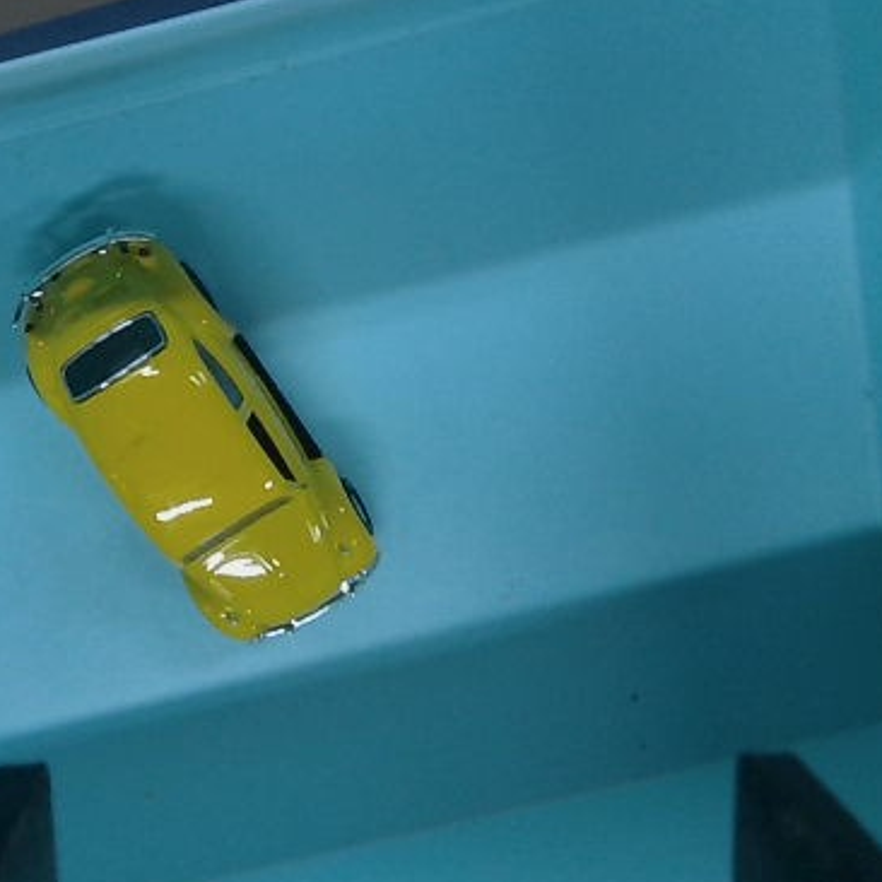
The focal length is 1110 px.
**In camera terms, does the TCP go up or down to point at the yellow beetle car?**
up

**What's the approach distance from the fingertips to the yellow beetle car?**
approximately 8.5 cm

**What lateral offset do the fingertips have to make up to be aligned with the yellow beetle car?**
4.2 cm left

